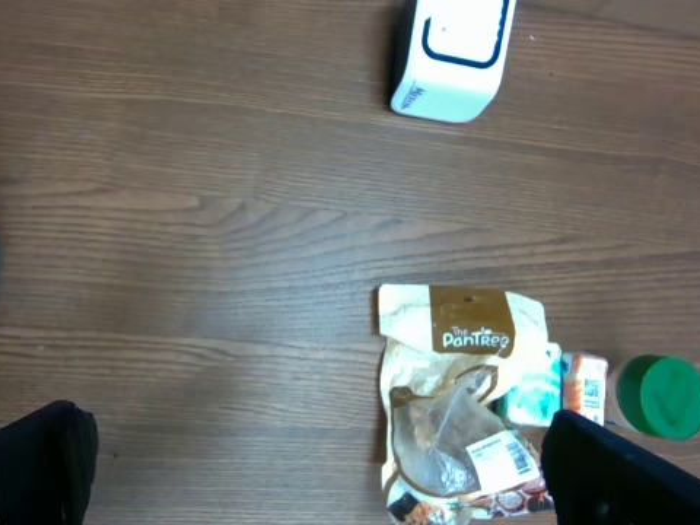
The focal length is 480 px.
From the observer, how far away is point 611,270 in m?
0.508

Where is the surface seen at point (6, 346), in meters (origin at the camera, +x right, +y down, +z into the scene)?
(-0.274, 0.067, 0.354)

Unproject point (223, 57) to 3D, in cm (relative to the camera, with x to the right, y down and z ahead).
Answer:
(-11.9, -19.3, 43.7)

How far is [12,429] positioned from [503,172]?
484 mm

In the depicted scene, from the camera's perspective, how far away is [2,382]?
0.350 meters

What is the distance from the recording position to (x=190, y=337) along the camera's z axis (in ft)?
1.284

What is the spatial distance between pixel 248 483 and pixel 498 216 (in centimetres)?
34.0

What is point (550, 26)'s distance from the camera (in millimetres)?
537

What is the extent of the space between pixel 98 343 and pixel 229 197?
0.165 m

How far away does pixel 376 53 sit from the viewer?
1.567ft

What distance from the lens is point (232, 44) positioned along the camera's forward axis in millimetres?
441

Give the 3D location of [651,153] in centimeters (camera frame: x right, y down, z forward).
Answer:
(33.0, -12.0, 54.5)

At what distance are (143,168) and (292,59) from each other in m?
0.177

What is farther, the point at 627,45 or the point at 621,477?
the point at 627,45

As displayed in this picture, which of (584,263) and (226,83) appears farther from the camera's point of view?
(584,263)

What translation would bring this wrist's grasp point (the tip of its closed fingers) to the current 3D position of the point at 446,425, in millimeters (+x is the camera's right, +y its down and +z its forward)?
(87, 99, 298)

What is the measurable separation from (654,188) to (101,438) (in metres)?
0.600

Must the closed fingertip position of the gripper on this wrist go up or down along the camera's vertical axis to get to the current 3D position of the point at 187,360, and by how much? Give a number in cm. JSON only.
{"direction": "down", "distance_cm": 4.9}

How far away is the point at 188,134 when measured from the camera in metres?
0.417

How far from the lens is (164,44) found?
0.424 metres

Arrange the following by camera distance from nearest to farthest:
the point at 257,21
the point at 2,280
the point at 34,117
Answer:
1. the point at 2,280
2. the point at 34,117
3. the point at 257,21

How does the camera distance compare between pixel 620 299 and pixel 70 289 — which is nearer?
pixel 70 289

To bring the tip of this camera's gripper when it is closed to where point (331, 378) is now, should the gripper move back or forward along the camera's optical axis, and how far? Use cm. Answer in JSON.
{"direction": "forward", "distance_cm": 32.2}

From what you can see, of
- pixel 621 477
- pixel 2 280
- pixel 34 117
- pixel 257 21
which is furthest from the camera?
pixel 257 21

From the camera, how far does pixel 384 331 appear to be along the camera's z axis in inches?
16.49

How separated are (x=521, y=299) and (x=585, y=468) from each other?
369 mm

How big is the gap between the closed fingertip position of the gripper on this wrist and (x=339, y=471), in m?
0.344
